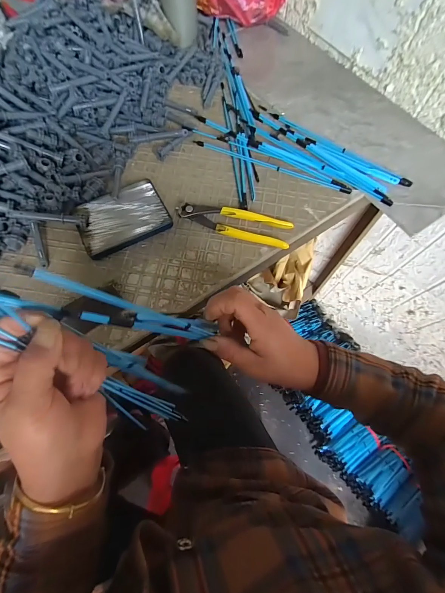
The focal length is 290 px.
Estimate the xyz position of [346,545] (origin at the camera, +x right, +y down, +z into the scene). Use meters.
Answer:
(0.088, 0.176, 0.203)

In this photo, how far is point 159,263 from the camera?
0.405 metres

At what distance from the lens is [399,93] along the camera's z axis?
514 mm

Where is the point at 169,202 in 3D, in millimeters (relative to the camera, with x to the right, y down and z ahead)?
(-82, -144, 442)

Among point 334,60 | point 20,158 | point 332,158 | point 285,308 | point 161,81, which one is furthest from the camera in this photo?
point 285,308

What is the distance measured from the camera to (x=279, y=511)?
27.6 centimetres

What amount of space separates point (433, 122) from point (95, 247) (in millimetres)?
598

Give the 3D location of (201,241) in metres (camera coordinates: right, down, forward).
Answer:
(-0.031, -0.080, 0.421)

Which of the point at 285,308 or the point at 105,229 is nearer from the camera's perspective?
the point at 105,229

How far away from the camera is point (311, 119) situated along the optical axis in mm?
512

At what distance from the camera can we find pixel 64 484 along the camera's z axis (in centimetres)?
20.2

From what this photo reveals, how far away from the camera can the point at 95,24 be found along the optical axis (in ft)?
1.609

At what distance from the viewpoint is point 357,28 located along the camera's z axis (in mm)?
512

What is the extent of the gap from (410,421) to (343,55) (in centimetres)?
65.9

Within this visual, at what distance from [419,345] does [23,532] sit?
3.000 feet

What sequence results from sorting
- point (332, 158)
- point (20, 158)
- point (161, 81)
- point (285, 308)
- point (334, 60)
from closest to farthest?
point (20, 158), point (332, 158), point (161, 81), point (334, 60), point (285, 308)

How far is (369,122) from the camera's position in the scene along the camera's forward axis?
0.512 m

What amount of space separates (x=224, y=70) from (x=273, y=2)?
7.61 inches

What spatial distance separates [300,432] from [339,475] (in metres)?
0.168

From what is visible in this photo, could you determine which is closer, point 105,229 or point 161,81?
point 105,229

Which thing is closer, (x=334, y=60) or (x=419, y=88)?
(x=419, y=88)

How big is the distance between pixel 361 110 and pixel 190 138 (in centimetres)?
31.9

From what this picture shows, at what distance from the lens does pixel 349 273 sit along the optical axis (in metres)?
0.894
